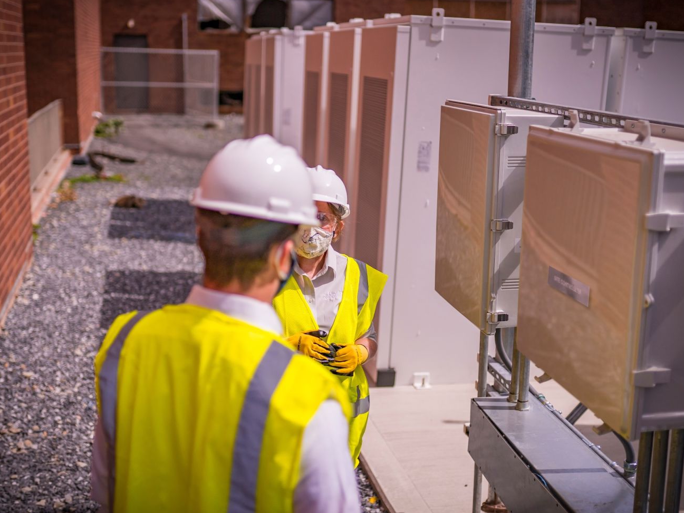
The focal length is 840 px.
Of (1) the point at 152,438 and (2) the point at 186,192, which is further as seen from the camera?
(2) the point at 186,192

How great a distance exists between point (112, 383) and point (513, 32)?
104 inches

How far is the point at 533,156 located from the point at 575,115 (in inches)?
10.0

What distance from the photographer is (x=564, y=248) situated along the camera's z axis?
2.51 meters

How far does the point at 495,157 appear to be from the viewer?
322 cm

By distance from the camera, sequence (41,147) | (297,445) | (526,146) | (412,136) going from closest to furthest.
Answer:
1. (297,445)
2. (526,146)
3. (412,136)
4. (41,147)

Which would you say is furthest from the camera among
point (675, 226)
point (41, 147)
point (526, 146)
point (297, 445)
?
point (41, 147)

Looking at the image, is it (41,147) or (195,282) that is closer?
(195,282)

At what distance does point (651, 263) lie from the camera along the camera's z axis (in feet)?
6.90

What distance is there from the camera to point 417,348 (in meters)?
6.10

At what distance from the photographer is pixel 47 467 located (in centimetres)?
488

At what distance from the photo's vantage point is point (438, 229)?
381cm

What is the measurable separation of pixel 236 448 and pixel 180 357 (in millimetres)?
232

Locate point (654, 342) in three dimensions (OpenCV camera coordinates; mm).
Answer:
(815, 226, 2164)

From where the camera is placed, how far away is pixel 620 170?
2.18m

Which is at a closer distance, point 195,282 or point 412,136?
point 412,136

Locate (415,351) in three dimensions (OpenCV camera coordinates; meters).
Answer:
(0.54, 0.69, 6.11)

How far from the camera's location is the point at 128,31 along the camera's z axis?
29308 millimetres

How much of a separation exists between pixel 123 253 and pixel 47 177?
466 centimetres

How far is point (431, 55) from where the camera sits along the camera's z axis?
559 cm

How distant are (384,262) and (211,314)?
416 cm

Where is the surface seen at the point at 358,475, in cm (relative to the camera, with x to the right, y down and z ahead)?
(10, 129, 495)

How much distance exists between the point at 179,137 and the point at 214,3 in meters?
7.45
